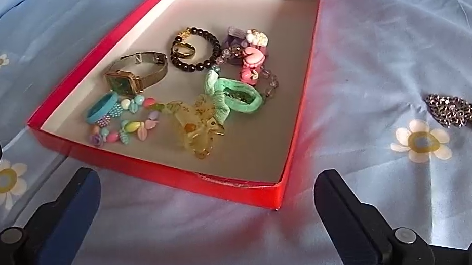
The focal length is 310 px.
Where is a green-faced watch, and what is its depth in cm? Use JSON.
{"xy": [126, 83], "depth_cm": 27.4}
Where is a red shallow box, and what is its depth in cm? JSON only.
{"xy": [247, 168], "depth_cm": 19.5}
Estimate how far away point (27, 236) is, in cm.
6.7
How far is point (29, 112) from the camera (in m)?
0.29
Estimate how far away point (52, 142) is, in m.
0.23
